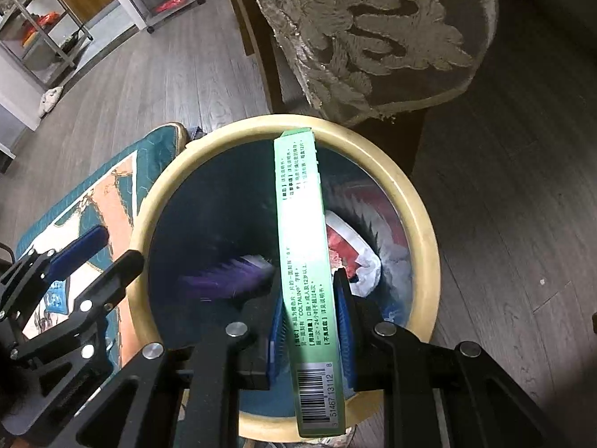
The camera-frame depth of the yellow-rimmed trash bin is 0.174 meters.
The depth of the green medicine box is 0.099 meters.
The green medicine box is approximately 0.019 meters in width.
